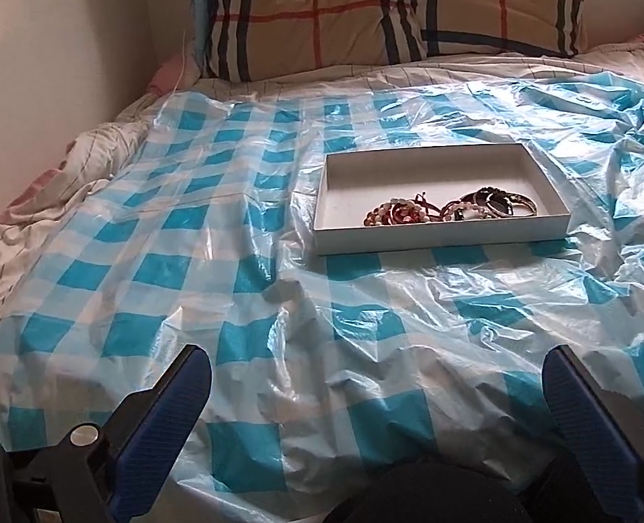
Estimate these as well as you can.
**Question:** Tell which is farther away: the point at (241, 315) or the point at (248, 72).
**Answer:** the point at (248, 72)

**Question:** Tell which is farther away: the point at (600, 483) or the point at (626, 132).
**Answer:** the point at (626, 132)

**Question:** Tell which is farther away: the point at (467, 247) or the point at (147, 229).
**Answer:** the point at (147, 229)

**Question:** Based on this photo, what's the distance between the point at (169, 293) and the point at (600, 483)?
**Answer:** around 0.408 meters

